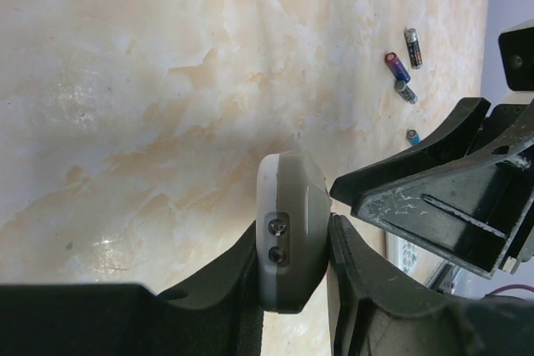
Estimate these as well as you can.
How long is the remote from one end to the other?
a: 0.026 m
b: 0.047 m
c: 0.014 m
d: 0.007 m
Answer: b
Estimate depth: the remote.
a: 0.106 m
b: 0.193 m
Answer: a
